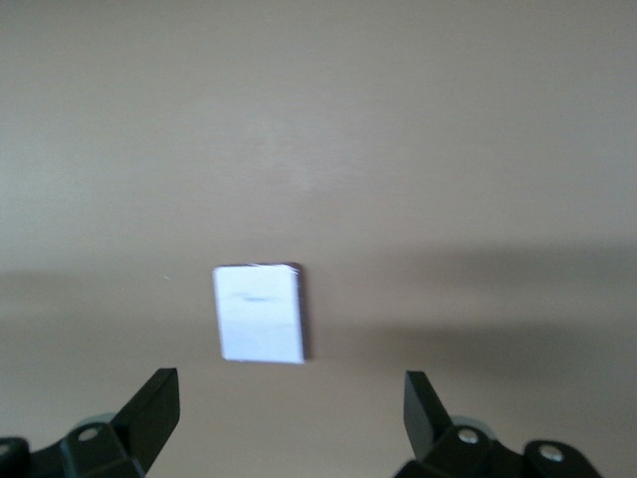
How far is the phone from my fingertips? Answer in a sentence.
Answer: Measured from the fingertips, the phone is 0.164 metres away.
